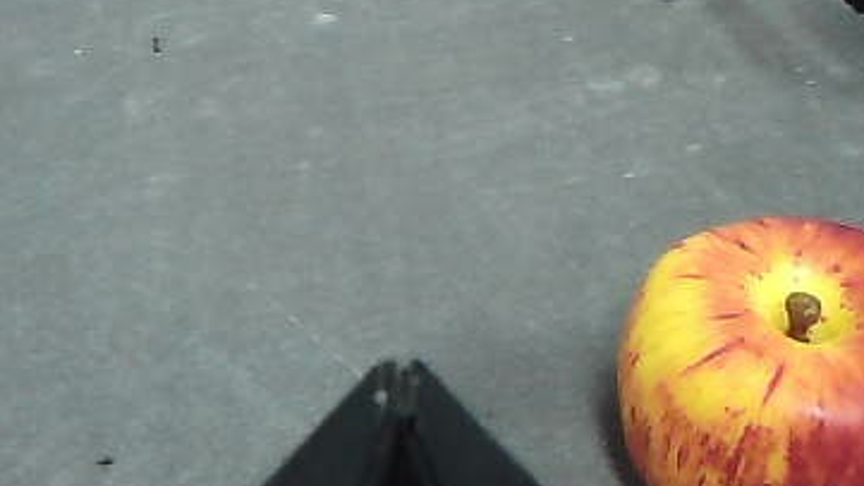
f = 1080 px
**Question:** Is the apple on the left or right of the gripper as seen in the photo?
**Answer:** Going by the photo, right.

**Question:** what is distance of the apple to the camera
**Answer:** I'd say 8.3 in.

